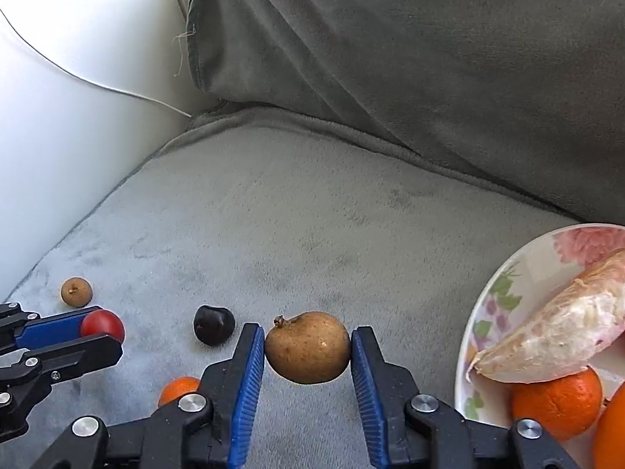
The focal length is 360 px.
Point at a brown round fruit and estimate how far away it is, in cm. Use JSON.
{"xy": [309, 346], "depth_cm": 11.3}
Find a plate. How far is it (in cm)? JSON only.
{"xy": [531, 278], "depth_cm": 15.3}
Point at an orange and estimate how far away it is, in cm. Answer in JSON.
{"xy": [566, 406], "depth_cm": 9.6}
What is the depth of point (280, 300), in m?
0.22
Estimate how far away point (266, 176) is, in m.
0.31
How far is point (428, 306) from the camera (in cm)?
18.7
